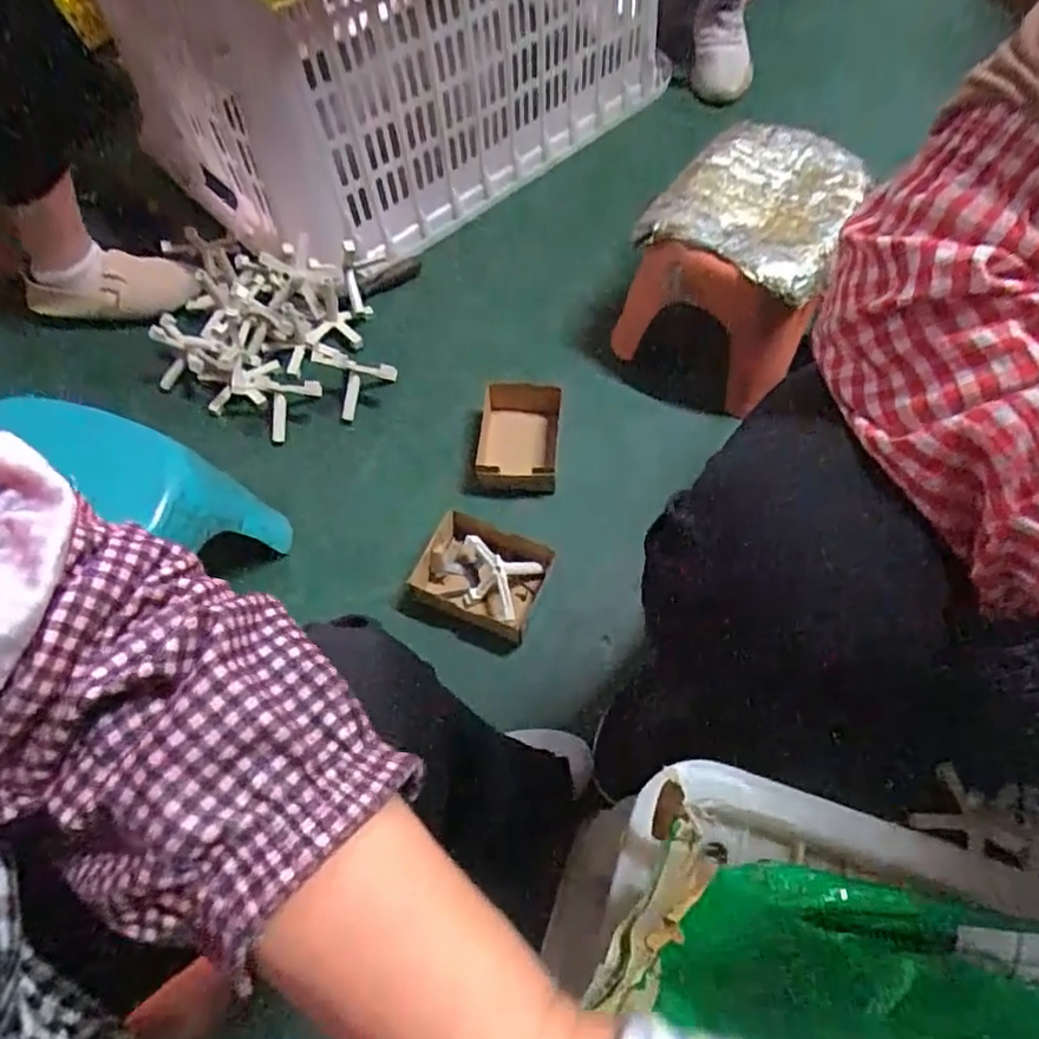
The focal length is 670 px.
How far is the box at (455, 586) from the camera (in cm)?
75.6
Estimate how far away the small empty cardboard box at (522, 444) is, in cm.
85.1
